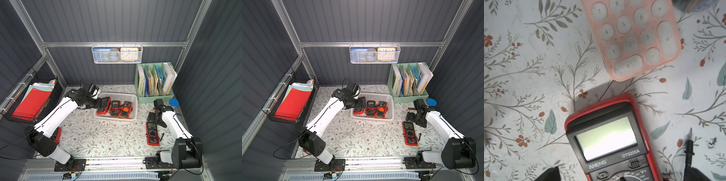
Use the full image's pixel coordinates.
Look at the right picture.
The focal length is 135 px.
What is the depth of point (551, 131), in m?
0.188
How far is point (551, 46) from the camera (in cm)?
16.4
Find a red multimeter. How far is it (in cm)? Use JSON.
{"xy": [605, 138], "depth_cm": 14.7}
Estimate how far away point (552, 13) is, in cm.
15.7
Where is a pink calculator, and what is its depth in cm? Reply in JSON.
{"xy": [635, 29], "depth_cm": 15.1}
